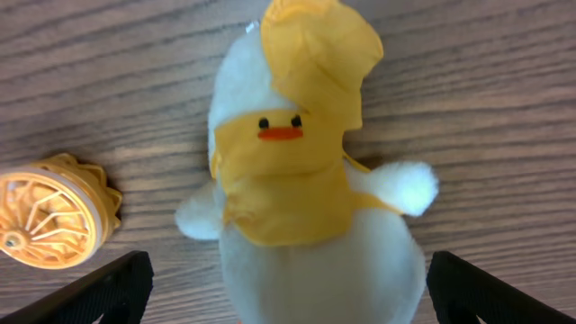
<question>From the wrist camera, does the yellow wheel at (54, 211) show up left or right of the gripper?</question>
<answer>Left</answer>
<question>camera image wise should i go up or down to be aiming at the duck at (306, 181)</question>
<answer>Up</answer>
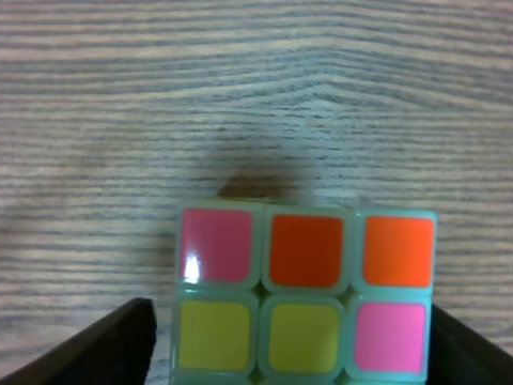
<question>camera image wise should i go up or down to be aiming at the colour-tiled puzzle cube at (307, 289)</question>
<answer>Up</answer>
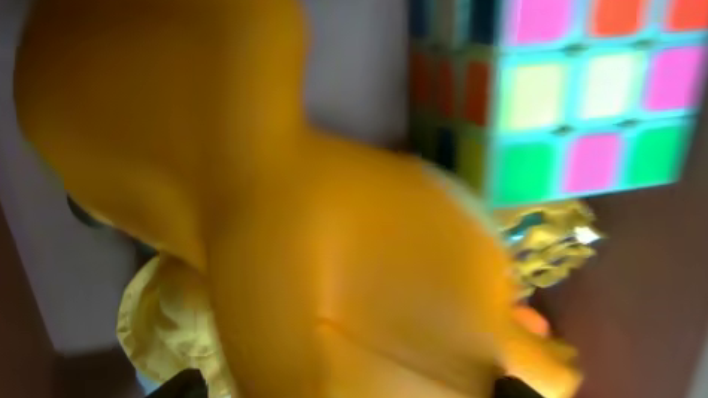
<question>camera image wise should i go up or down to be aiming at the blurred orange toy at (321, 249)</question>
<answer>Up</answer>
